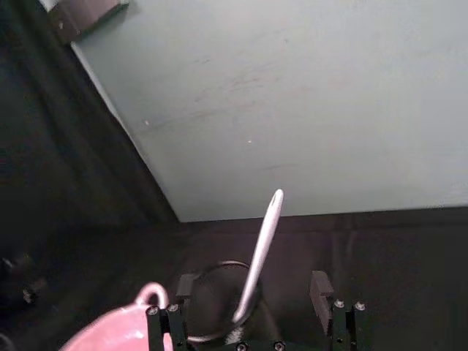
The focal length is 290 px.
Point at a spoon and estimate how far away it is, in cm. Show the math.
Location: (259, 256)
Edges: (237, 324), (280, 189)
Apparent size = sqrt((280 - 237)**2 + (324 - 189)**2) = 142 px
Actual size ~ 12.2 cm
Depth = focal length * actual size / apparent size = 290 * 12.2 / 142 = 24.9 cm
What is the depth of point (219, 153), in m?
0.859
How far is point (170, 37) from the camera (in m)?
0.723
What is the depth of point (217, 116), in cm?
79.3
